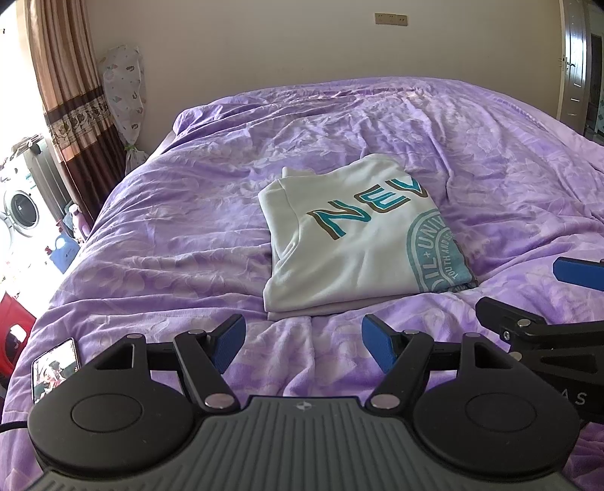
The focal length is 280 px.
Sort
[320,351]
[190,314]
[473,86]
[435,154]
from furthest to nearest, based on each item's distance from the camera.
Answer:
[473,86]
[435,154]
[190,314]
[320,351]

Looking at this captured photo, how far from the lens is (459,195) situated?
1.393 ft

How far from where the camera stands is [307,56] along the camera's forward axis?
1593 mm

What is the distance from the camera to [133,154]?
1680 millimetres

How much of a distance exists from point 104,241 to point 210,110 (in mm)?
698

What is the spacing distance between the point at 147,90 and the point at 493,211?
2.181 metres

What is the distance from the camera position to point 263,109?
82.6 centimetres

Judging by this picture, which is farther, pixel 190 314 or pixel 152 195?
pixel 152 195

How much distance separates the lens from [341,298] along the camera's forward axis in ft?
0.906

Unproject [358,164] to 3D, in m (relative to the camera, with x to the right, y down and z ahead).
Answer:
(0.097, -0.155, 0.473)

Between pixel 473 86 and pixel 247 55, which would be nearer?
pixel 473 86

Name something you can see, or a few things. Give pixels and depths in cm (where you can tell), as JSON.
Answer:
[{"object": "curtain", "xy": [71, 94]}, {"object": "purple bedspread", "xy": [188, 233], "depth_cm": 40.1}, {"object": "phone", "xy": [55, 368]}, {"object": "door", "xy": [577, 64]}, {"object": "white T-shirt", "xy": [359, 242], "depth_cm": 31.9}]

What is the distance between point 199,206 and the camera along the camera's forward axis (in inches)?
18.88

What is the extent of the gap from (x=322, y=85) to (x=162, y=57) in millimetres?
1283

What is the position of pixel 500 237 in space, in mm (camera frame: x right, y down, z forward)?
(276, -20, 323)

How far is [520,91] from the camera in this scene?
162.5 centimetres

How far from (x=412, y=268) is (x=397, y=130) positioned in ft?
1.636

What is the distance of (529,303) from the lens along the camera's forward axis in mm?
187
